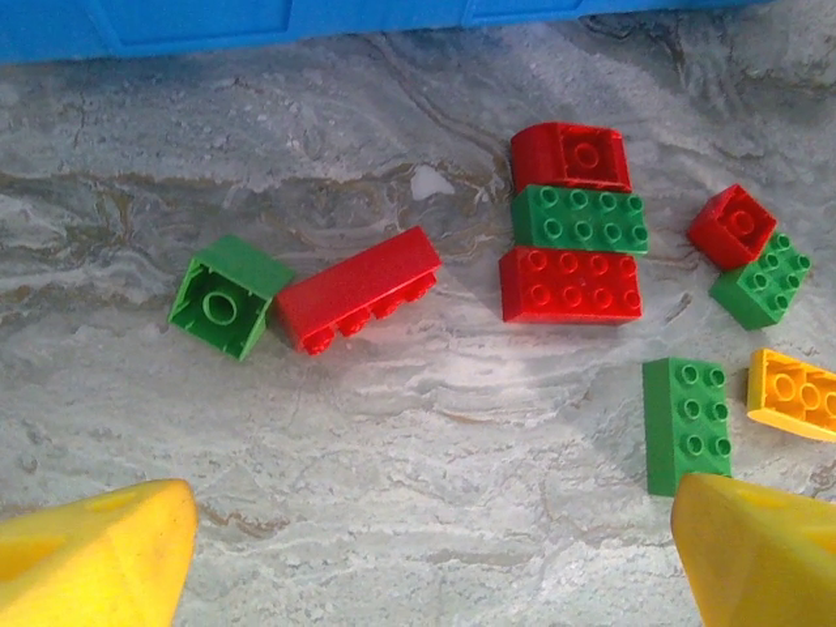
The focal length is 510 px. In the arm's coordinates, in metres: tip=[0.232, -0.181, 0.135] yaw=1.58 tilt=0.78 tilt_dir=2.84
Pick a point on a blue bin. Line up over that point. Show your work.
Blue bin: pixel (39, 29)
Spot straight below the gripper: (343, 486)
Error right in the image ≈ -0.119 m
Error up in the image ≈ 0.153 m
Image right, in the arm's axes = (cos(yaw), sin(yaw)) = (cos(1.58), sin(1.58)) = (-0.009, 1.000)
Image up, in the arm's axes = (-sin(yaw), cos(yaw)) = (-1.000, -0.009)
Move = error right × image right + error up × image up = -0.119 × (-0.009, 1.000) + 0.153 × (-1.000, -0.009) = (-0.152, -0.120) m
Target = tip + move = (0.232, -0.181) + (-0.152, -0.120) = (0.080, -0.301) m
Length of the move = √((-0.152)² + (-0.120)²) = 0.194 m
Lined up before the move (within 0.02 m)? 0.194 ≥ 0.02, so no
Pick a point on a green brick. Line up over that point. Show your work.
Green brick: pixel (686, 412)
Spot straight below the gripper: (343, 486)
Error right in the image ≈ 0.150 m
Error up in the image ≈ 0.032 m
Image right, in the arm's axes = (cos(yaw), sin(yaw)) = (cos(1.58), sin(1.58)) = (-0.009, 1.000)
Image up, in the arm's axes = (-sin(yaw), cos(yaw)) = (-1.000, -0.009)
Move = error right × image right + error up × image up = 0.150 × (-0.009, 1.000) + 0.032 × (-1.000, -0.009) = (-0.033, 0.150) m
Target = tip + move = (0.232, -0.181) + (-0.033, 0.150) = (0.199, -0.031) m
Length of the move = √((-0.033)² + 0.150²) = 0.154 m
Lined up before the move (within 0.02 m)? 0.154 ≥ 0.02, so no
